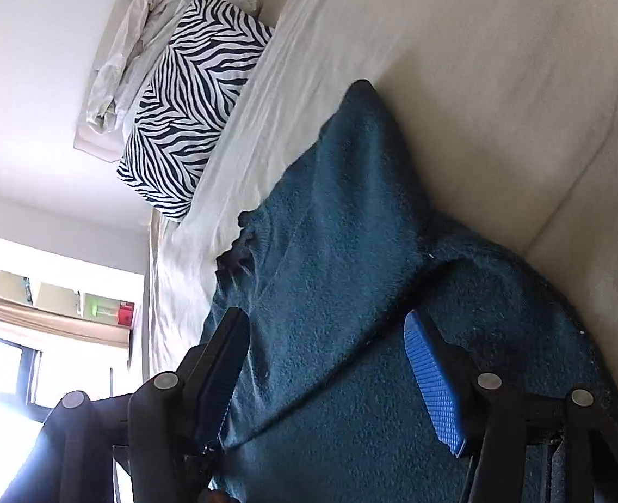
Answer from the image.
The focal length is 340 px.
How far is pixel (x=138, y=144) from where the picture was taken? -> About 78.3 centimeters from the camera.
Find the distance between pixel (x=290, y=296) and pixel (x=385, y=357). -> 10.9 centimeters or so.
How far apart, point to point, are pixel (x=572, y=341) and pixel (x=122, y=299)? -> Around 276.3 centimeters.
What's the distance from my viewpoint to pixel (x=572, y=341)? -> It's roughly 9.6 centimeters from the lens.
